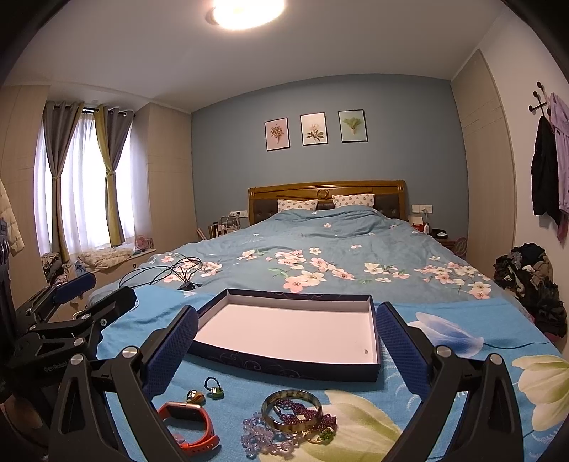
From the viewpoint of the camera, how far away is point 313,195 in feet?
7.650

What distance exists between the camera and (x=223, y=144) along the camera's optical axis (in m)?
2.635

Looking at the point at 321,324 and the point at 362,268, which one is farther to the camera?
the point at 362,268

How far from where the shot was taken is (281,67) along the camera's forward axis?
1824 mm

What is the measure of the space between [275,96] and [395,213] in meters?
2.011

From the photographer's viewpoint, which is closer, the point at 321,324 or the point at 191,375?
the point at 191,375

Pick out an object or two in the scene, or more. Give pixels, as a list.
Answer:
- blue bedspread (462, 350)

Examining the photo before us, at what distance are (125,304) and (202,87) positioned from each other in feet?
9.514

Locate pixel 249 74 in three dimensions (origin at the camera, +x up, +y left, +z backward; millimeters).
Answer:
(1988, 415, -1924)

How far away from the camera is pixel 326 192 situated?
2286 millimetres

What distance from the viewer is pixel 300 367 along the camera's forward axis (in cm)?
23.0

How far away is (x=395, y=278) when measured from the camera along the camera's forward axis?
71.0 centimetres

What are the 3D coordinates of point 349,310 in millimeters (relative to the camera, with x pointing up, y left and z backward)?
(-119, -119, -381)

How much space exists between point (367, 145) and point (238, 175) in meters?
1.617

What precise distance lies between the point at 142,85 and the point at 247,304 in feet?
8.856

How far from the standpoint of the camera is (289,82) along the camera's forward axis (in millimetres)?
2178

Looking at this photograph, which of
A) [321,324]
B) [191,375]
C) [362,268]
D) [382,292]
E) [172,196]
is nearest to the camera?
[191,375]

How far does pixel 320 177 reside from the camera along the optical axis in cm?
235.5
